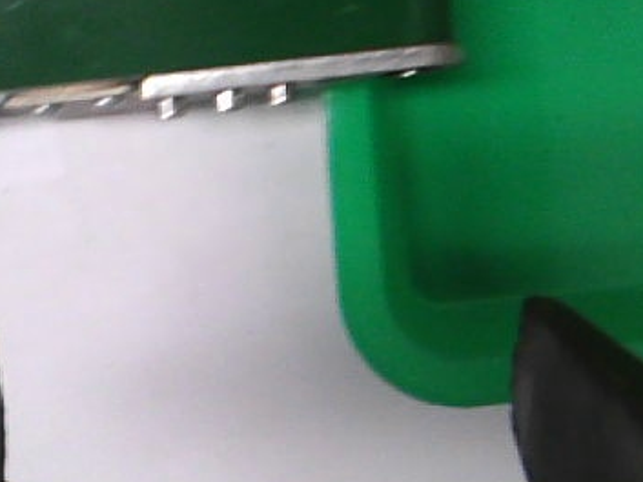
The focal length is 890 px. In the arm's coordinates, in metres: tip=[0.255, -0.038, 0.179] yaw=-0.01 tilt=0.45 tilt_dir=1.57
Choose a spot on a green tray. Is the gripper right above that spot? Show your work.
Green tray: pixel (627, 157)
Going straight down, the gripper lands at: (273, 279)
Error right in the picture ≈ 0.113 m
Error up in the picture ≈ 0.036 m
Picture right, in the arm's axes = (cos(yaw), sin(yaw)) = (cos(-0.01), sin(-0.01)) = (1.000, -0.010)
Picture up, in the arm's axes = (-sin(yaw), cos(yaw)) = (0.010, 1.000)
Move = error right × picture right + error up × picture up = 0.113 × (1.000, -0.010) + 0.036 × (0.010, 1.000) = (0.113, 0.035) m
Target = tip + move = (0.255, -0.038) + (0.113, 0.035) = (0.368, -0.003) m
Distance to move = √(0.113² + 0.035²) = 0.118 m
Lined up (within 0.02 m)? 0.118 ≥ 0.02, so no
